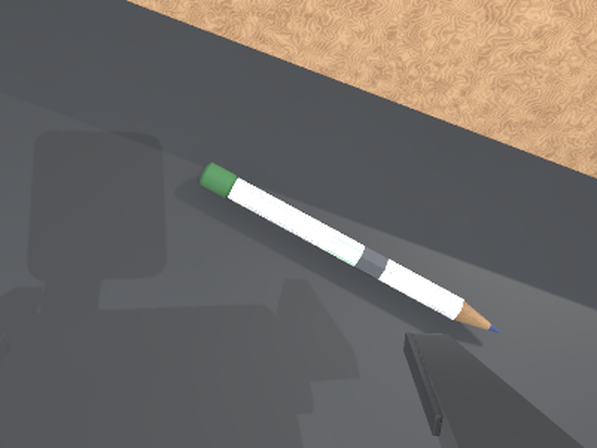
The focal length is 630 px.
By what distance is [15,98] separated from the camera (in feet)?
0.696

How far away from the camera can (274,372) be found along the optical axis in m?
0.196

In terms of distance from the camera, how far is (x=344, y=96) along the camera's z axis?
262 millimetres

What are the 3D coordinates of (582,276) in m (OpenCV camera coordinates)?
(0.109, 0.020, 0.254)

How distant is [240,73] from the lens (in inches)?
9.84

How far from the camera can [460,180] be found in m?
0.258

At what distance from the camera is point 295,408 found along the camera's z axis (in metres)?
0.193

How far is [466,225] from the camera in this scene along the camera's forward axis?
248 millimetres

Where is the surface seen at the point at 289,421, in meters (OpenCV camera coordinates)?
(-0.003, 0.059, 0.190)

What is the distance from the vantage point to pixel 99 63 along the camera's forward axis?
0.231 m
